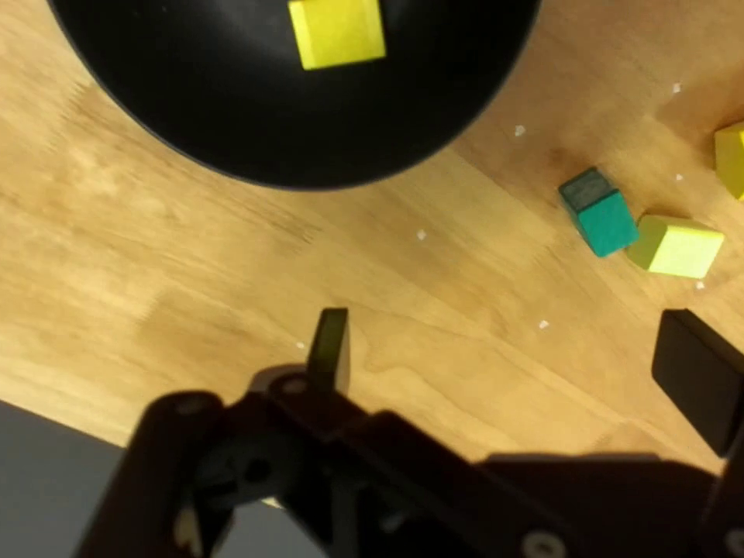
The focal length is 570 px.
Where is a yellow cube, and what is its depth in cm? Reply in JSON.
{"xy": [337, 31], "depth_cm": 23.0}
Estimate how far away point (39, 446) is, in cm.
54.9
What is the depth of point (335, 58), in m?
0.238
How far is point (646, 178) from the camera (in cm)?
31.5
